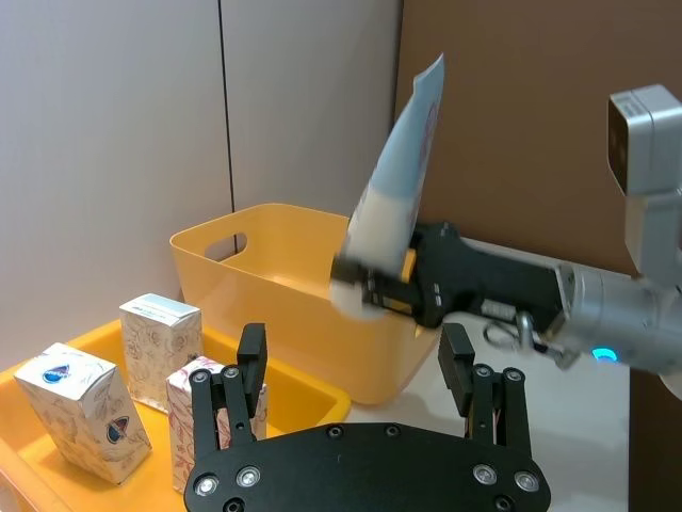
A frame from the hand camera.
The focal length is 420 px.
| lens-to-point column 194, row 33 distance | 18 in |
| point column 273, row 203 z distance from camera | 25 in |
| distance between point column 273, row 203 and point column 599, row 180 | 22 in |
| depth reading for point column 484, row 331 | 21 in |
| estimated depth of point column 293, row 92 | 24 in |
| depth of point column 110, row 388 | 11 in |
| Euclidean point column 293, row 92–point column 110, row 388 | 19 in |
